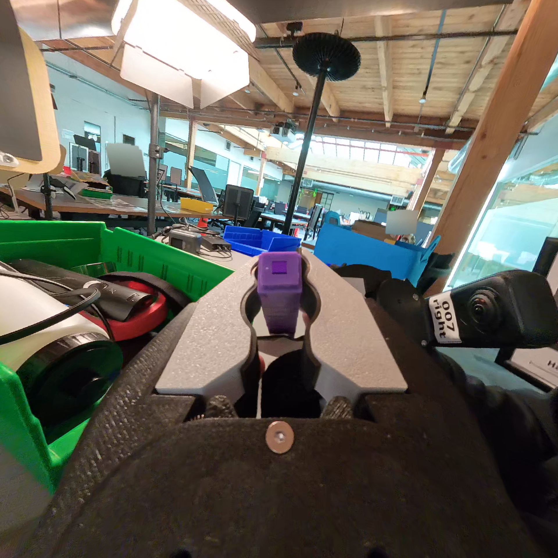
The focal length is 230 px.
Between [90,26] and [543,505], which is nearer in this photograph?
[543,505]

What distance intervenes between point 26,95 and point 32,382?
53.2cm

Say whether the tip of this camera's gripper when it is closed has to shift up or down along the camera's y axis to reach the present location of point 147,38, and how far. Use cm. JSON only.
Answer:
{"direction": "up", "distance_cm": 51.3}

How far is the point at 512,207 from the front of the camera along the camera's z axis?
389.1 cm

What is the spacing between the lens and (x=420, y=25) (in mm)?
2809

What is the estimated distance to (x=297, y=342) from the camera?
0.169m

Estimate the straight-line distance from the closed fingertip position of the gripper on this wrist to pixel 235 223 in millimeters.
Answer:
2200

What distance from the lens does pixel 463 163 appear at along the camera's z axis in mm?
1394

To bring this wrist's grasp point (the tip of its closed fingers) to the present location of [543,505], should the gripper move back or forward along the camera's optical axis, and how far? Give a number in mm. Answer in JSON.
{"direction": "forward", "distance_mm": 58}

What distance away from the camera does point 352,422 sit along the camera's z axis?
0.172 ft

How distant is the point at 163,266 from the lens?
33.1 cm

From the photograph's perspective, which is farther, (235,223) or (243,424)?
(235,223)

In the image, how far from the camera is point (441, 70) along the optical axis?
3.484m

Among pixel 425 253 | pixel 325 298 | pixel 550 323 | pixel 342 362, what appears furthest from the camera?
pixel 425 253

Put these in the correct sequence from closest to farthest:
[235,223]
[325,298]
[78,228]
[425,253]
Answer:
1. [325,298]
2. [78,228]
3. [425,253]
4. [235,223]

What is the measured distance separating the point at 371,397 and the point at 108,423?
0.066m

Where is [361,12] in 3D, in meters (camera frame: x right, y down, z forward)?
(0.588, -1.909, 1.676)

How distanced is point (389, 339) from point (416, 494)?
0.041m

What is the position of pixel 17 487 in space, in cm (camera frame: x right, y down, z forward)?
(-15.8, 12.7, 14.2)

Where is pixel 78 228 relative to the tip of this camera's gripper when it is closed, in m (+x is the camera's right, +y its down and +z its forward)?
(-0.293, -0.057, 0.189)

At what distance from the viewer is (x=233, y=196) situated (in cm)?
216.7

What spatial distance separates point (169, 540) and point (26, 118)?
0.637 meters

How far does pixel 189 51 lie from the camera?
54.1 cm

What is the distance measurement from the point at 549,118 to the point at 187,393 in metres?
5.804

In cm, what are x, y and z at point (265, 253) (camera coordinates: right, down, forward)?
(-0.6, -1.2, 11.0)

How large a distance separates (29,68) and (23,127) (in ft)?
0.337

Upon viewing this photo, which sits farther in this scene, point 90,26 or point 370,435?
point 90,26
